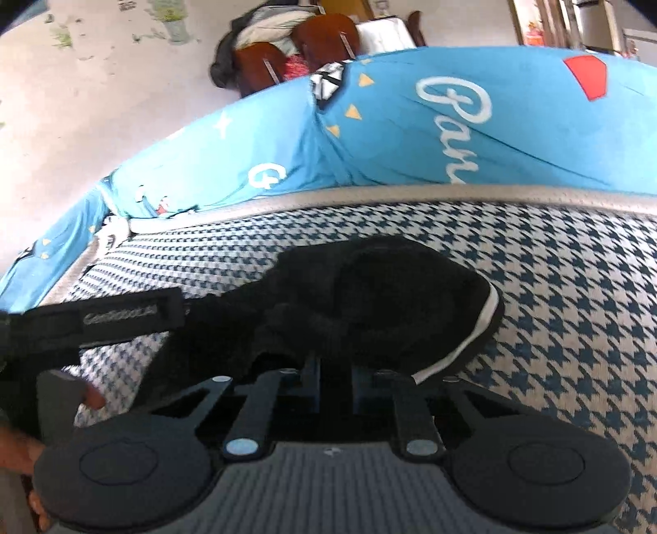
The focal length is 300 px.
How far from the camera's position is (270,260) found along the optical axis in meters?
0.343

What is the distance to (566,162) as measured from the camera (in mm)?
242

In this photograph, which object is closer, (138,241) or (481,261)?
(481,261)

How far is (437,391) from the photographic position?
0.259 feet

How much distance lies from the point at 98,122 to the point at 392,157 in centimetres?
132.1

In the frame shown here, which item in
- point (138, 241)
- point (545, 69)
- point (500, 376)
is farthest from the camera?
point (138, 241)

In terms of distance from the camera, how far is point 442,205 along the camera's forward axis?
310 millimetres

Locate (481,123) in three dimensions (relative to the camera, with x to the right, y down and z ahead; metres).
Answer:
(0.165, -0.177, 0.272)

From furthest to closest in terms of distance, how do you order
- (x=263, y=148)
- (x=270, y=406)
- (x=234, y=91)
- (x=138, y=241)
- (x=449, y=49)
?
(x=234, y=91)
(x=138, y=241)
(x=263, y=148)
(x=449, y=49)
(x=270, y=406)

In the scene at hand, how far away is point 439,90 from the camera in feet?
0.904

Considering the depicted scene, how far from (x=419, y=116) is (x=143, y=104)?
4.657 feet

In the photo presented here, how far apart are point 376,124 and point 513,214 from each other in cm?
19.0

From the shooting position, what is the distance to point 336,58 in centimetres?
124.1

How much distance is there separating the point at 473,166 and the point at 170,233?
537 mm

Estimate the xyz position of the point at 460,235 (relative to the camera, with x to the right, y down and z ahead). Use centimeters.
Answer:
(12.0, -4.6, 26.4)

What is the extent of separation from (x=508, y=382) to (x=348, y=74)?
0.373m

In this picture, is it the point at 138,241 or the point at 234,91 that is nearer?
the point at 138,241

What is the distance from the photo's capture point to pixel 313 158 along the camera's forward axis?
388 mm

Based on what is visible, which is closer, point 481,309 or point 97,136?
point 481,309

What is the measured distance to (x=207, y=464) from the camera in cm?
4.8

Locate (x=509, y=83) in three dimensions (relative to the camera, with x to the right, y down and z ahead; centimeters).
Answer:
(19.3, -21.8, 23.5)

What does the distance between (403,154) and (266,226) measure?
201mm

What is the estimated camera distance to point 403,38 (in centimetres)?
129.4
